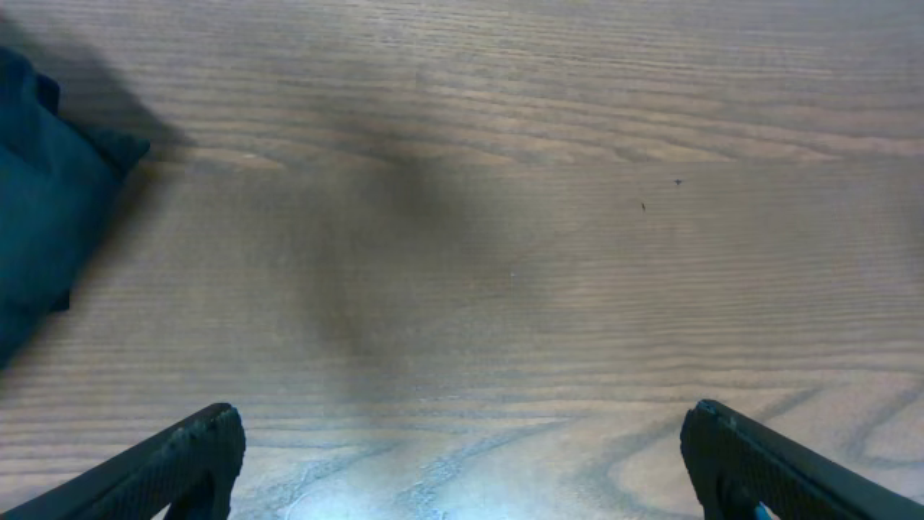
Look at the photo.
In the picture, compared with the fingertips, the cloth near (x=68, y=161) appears higher.
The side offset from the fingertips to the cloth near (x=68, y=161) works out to 17.9 centimeters left.
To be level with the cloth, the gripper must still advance 13.6 centimeters.
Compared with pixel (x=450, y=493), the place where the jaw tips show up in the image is higher.
